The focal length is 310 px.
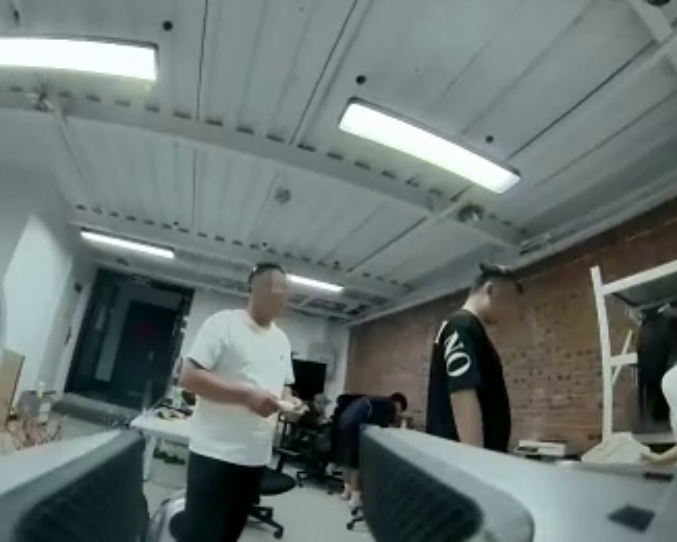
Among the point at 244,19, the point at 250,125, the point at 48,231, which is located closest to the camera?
the point at 244,19

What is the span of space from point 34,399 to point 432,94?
4.941 meters

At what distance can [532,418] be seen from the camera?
2495 millimetres

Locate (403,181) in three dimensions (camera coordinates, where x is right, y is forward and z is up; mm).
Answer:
(561, 2654, 743)

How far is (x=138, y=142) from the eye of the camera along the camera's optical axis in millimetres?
2141

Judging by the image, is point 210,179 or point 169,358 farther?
point 169,358

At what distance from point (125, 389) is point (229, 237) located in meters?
2.865

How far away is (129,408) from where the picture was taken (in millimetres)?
3747

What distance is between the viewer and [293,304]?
5070 millimetres

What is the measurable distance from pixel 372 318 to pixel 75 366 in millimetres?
4742

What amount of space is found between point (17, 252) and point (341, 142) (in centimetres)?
328.9

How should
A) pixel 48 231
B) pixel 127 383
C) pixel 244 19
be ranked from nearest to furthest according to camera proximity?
pixel 244 19, pixel 48 231, pixel 127 383

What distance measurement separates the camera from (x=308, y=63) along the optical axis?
5.447 feet

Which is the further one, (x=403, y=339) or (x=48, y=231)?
(x=403, y=339)

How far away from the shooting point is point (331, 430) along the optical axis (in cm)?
346.1

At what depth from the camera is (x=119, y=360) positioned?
385.3 centimetres

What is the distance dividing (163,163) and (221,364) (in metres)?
2.147

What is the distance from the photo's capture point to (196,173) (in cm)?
257.8

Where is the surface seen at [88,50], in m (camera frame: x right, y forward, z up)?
(-1.120, 1.010, 1.101)

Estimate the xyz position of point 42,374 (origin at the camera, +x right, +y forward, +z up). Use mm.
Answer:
(-3931, 2905, -1448)

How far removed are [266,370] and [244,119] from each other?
68.57 inches

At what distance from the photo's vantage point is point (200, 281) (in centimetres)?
442.6

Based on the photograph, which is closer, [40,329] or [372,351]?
[40,329]
